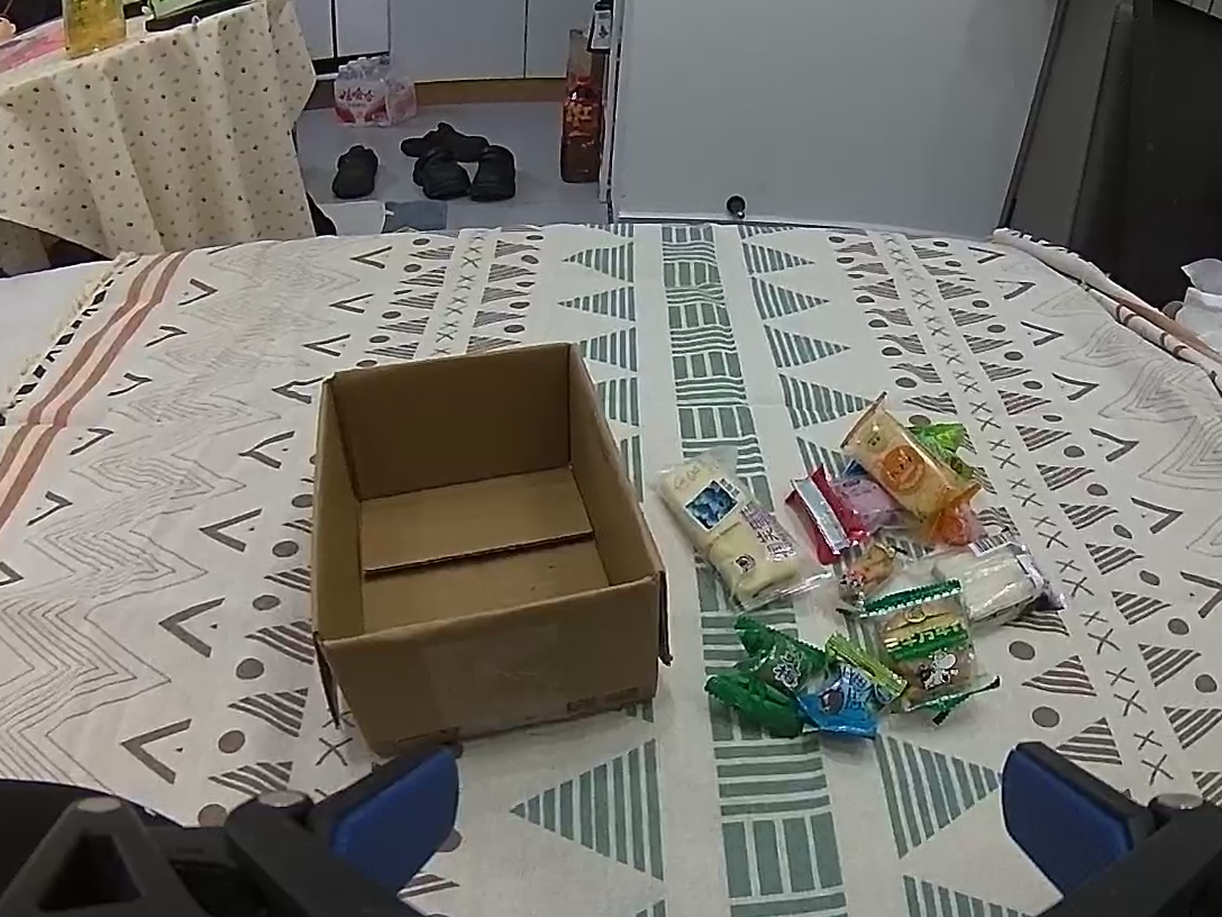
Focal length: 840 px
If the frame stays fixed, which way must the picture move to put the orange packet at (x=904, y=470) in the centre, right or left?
Left.

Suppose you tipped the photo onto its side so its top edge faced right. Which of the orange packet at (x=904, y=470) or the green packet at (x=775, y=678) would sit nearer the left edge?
The green packet.

